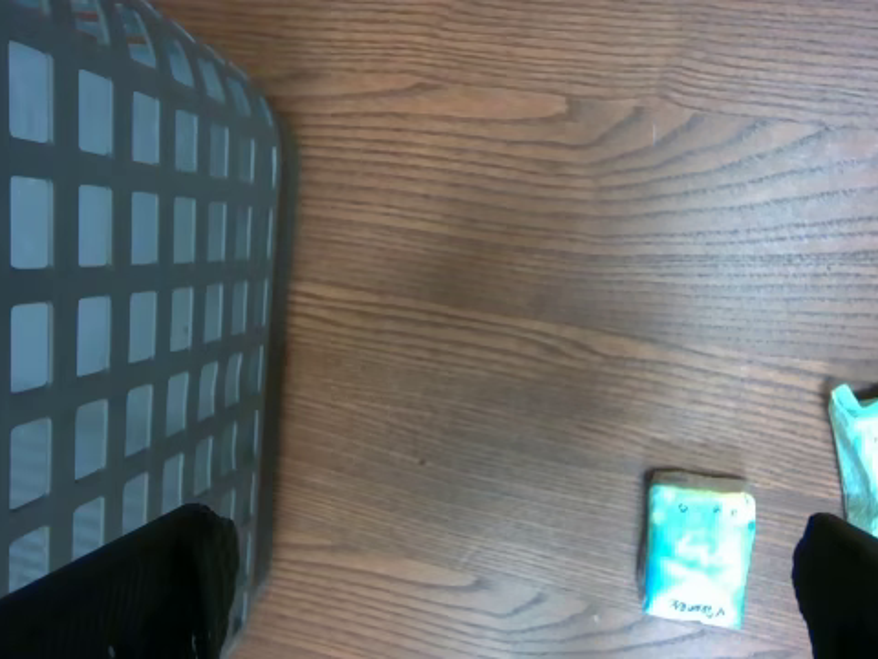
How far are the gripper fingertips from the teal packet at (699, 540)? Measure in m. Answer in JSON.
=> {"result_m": 0.24}
